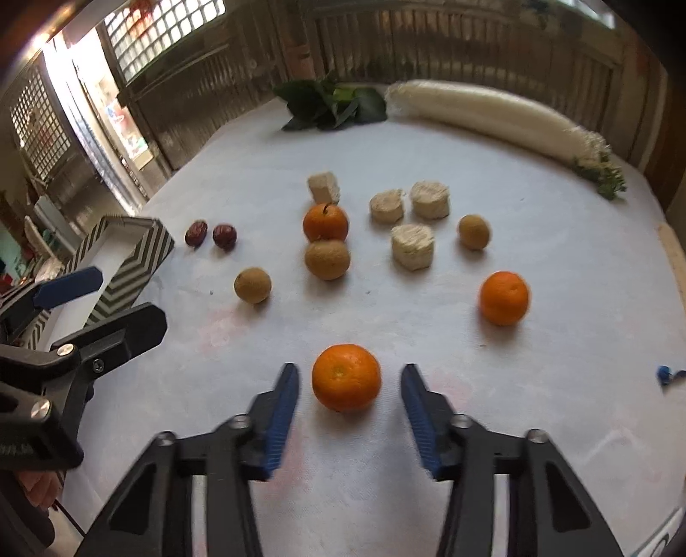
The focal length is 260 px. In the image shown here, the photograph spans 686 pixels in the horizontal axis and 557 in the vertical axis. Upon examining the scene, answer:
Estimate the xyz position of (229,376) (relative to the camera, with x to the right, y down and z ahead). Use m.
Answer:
(-0.072, 0.045, 0.149)

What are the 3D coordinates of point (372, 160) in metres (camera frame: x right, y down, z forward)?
(0.029, -0.150, 0.246)

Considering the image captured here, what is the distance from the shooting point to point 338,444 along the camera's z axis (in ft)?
0.399

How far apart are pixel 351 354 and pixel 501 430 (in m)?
0.091

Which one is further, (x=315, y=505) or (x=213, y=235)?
(x=213, y=235)

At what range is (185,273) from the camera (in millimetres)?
203

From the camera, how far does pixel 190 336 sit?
0.552ft

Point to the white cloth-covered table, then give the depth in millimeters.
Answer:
[558,386], 113 millimeters

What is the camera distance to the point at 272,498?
108 millimetres

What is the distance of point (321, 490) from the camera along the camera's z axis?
109 millimetres

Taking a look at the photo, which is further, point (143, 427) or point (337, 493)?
point (143, 427)

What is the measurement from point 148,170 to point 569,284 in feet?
7.369

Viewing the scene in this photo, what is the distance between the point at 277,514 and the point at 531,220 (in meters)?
0.277

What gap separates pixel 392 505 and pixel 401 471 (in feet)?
0.064

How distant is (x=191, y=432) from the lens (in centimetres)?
13.1

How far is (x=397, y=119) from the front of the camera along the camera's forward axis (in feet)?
0.986

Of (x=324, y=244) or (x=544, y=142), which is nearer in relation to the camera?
(x=324, y=244)

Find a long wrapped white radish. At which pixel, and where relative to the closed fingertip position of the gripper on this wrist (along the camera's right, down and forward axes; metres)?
(493, 116), offset (0.180, -0.266, 0.094)

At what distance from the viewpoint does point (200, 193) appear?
27.7 cm

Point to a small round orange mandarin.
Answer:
(346, 377)
